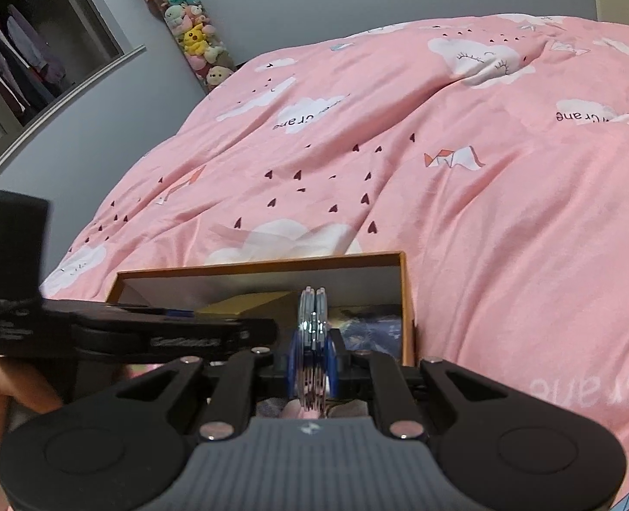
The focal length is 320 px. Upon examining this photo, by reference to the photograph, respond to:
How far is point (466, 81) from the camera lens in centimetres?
46.9

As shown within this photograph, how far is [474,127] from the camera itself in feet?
1.292

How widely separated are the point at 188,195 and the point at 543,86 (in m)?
0.655

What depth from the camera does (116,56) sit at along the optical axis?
1.368m

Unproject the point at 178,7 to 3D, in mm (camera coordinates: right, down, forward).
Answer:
(-822, -1506, 1396)

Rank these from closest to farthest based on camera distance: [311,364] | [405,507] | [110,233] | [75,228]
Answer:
[405,507], [311,364], [110,233], [75,228]

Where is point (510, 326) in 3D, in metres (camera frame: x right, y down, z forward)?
(0.134, 0.048, 0.188)

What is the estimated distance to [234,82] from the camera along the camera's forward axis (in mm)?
931

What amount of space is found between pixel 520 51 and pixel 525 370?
2.202 ft

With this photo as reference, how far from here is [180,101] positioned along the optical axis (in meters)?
1.749

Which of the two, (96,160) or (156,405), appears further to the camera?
(96,160)

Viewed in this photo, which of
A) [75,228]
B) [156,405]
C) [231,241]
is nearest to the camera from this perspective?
[156,405]

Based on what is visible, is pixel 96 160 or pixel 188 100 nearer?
pixel 96 160

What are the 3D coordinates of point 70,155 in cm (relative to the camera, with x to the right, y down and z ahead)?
(-114.6, -47.5, 114.8)

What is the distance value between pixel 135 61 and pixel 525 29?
1.885 metres

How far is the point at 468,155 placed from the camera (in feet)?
1.039

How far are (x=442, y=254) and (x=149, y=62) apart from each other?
6.610 feet

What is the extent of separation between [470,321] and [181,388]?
0.208 metres

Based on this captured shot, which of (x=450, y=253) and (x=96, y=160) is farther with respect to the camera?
(x=96, y=160)

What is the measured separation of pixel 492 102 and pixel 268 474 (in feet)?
1.841

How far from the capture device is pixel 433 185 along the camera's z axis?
12.56 inches

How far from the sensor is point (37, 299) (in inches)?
4.15

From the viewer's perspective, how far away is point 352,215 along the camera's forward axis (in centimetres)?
35.4
